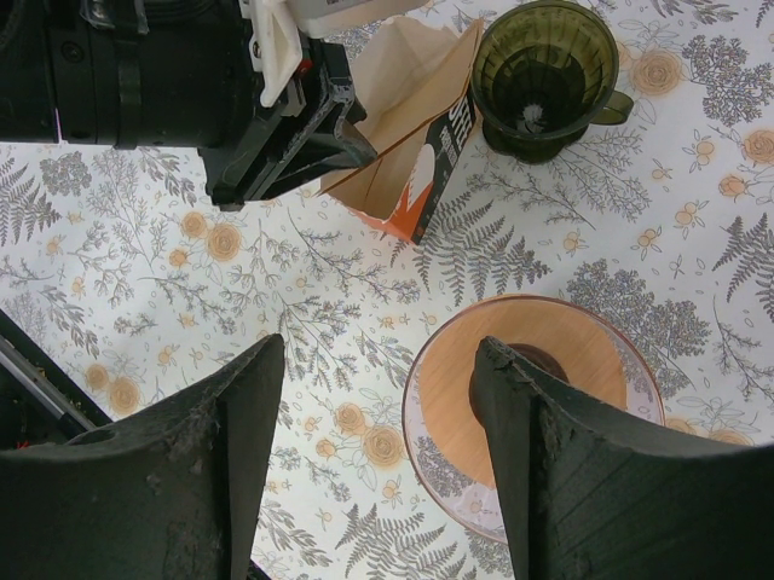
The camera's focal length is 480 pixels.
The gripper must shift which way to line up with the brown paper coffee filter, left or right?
The brown paper coffee filter? right.
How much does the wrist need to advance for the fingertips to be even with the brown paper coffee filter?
That'd be 7.9 cm.
